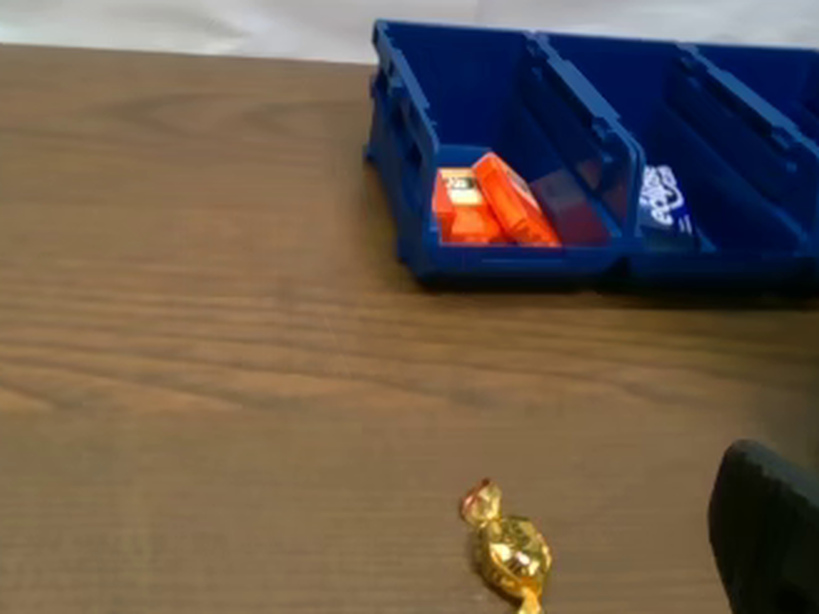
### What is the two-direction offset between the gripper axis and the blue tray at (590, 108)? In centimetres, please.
Right 12.2 centimetres; down 6.9 centimetres.

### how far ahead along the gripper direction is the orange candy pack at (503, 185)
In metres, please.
0.323 metres.

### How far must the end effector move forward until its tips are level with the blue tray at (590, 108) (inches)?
12.4 inches.

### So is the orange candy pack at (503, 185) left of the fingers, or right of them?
Right.

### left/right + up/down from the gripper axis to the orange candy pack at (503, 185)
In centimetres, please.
Right 8.5 centimetres; down 11.8 centimetres.

